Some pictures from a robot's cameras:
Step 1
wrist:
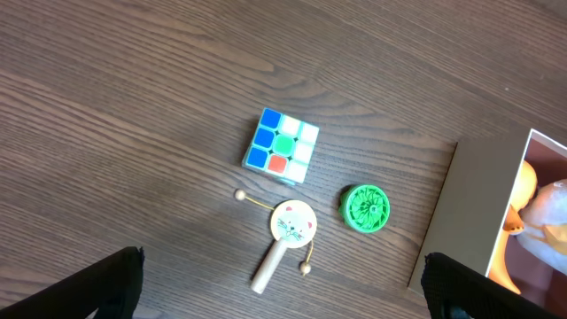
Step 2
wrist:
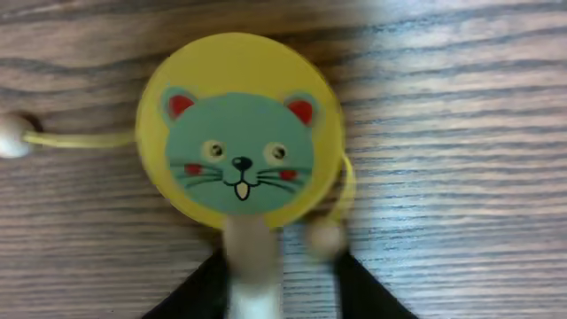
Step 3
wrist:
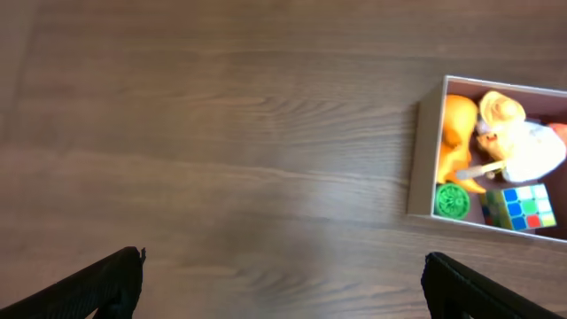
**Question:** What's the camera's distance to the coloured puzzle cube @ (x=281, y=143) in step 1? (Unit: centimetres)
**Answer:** about 26.3 centimeters

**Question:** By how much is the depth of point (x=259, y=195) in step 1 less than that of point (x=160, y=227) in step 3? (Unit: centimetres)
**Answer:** 15.7 centimeters

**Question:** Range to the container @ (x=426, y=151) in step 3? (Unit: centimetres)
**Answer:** about 40.5 centimeters

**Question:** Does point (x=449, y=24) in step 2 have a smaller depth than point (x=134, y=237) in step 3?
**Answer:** yes

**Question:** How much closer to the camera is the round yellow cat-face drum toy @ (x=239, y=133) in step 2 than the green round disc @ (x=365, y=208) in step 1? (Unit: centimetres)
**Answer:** 23.9 centimeters

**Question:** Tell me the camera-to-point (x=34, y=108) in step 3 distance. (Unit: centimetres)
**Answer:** about 52.3 centimeters

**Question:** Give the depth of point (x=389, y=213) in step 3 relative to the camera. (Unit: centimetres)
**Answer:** about 44.8 centimeters

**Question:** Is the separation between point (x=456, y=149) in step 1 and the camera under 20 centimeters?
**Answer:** no

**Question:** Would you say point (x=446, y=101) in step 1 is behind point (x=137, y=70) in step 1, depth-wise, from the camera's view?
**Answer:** yes

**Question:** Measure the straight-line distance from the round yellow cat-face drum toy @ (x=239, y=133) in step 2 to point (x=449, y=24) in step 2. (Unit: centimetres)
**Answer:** about 5.5 centimeters

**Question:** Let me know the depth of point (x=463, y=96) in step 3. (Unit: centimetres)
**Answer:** about 41.9 centimeters

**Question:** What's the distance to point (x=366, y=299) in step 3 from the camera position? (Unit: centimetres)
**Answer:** about 42.9 centimeters

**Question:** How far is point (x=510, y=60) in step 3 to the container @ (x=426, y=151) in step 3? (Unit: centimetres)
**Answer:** about 24.9 centimeters

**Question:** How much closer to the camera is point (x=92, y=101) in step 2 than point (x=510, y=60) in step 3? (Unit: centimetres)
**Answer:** 39.9 centimeters

